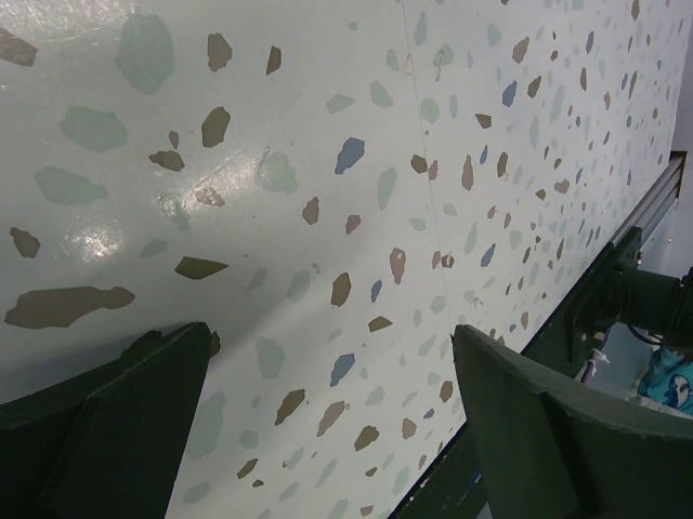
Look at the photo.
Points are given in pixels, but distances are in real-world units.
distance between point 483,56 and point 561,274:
23.9 cm.
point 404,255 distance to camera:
22.2 cm.
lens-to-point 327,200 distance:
17.7 cm.
